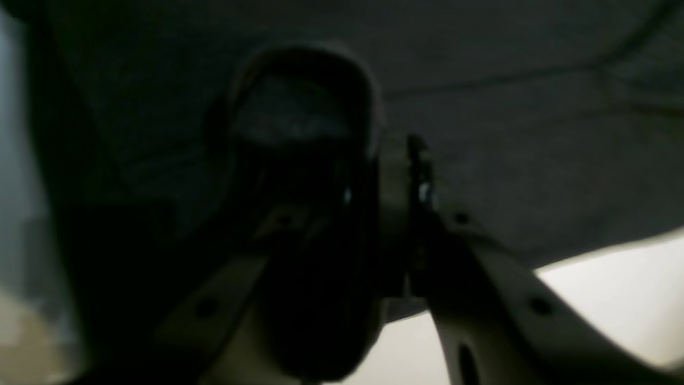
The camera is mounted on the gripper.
Please report how much more distance separates the camera from the spot at (587,221) than from the spot at (7,116). Answer in m. Answer in a sentence. The distance from the camera to the spot at (587,221) exceeds that to the spot at (7,116) by 0.066 metres.
distance camera the spot at (669,189)
Answer in m. Answer in a sentence. The photo places the spot at (669,189) at a depth of 0.235 metres.
Give me the range from the camera to the spot at (632,342). Answer in m. Answer in a sentence. Measured from the camera, the spot at (632,342) is 0.248 metres away.
Find which of the spot at (85,60) and the spot at (675,167) lies farther from the camera. Answer in a sentence. Looking at the spot at (85,60) and the spot at (675,167), the one further back is the spot at (675,167).
What's the distance to the spot at (578,103) from the camera position in m? Answer in a sentence. Relative to the camera, the spot at (578,103) sits at a depth of 0.212 metres.
Let me check the distance from the spot at (669,189) to the spot at (7,116). Answer in m. Answer in a sentence. The estimated distance from the spot at (7,116) to the spot at (669,189) is 0.362 metres.
